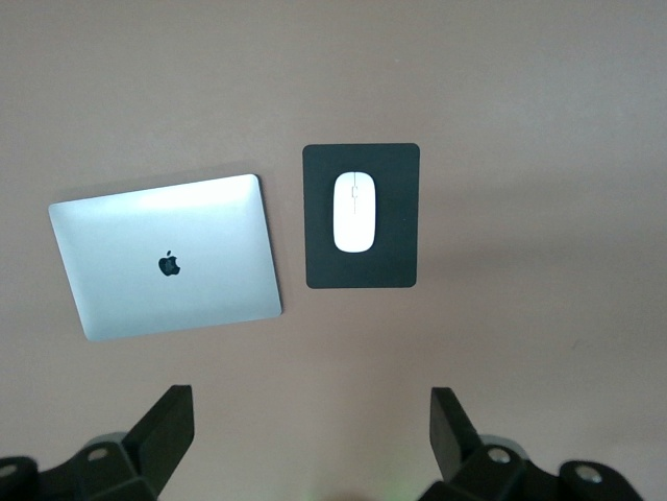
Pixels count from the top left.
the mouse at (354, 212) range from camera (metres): 0.567
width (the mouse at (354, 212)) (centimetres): 6.0
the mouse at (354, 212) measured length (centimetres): 11.1
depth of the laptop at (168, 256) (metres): 0.588
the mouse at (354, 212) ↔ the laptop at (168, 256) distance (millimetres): 279
